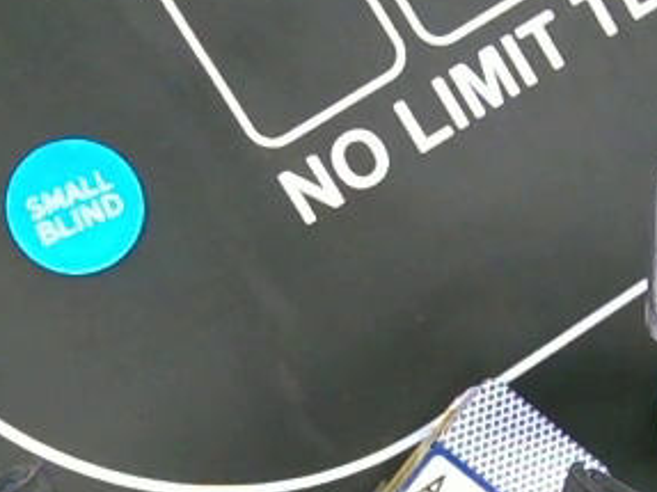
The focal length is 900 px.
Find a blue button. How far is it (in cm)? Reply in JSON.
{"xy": [76, 197], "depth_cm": 33.4}
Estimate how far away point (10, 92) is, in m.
0.332
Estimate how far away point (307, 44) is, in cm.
34.7
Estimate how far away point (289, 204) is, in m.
0.349
